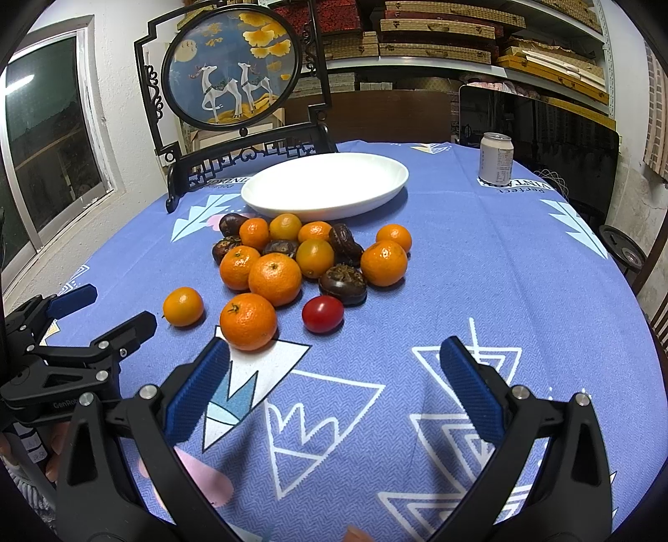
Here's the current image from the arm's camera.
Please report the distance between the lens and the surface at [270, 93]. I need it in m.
0.443m
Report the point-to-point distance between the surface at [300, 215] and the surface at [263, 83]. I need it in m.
0.370m
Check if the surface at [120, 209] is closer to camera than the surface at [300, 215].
no
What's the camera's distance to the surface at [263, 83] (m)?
0.426m
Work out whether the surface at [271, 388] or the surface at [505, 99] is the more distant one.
the surface at [505, 99]
